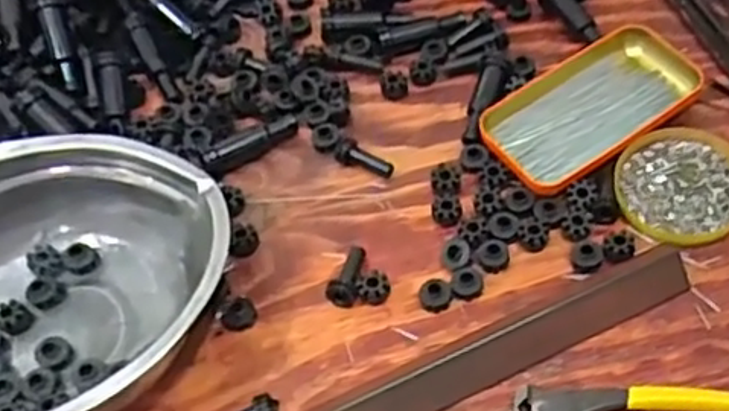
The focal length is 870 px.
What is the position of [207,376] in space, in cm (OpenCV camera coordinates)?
(-8.8, 9.8, 51.0)

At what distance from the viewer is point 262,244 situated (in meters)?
0.56

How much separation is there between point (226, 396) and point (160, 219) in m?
0.13

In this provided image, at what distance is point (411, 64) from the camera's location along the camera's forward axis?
2.055 feet

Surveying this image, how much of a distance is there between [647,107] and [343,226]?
0.722 feet

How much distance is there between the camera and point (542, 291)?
0.51 m

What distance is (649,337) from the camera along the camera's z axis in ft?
1.56

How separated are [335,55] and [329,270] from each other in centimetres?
17.1

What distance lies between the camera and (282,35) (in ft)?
2.17

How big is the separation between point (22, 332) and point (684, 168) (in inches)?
16.42

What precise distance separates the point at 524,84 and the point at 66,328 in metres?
0.33

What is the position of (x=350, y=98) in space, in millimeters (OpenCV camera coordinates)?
(-7, -74, 626)

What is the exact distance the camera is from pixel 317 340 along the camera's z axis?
0.51 meters

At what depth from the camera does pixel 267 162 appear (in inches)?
23.77

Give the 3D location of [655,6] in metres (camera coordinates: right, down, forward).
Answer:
(0.217, -0.148, 0.639)

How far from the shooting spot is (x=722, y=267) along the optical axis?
497 mm

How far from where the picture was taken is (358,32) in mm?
645

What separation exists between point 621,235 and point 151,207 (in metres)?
0.29

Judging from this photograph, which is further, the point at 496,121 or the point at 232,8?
the point at 232,8

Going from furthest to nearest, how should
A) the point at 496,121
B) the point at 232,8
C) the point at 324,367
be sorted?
the point at 232,8 → the point at 496,121 → the point at 324,367

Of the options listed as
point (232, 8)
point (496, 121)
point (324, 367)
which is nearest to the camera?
point (324, 367)

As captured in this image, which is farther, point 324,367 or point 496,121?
point 496,121
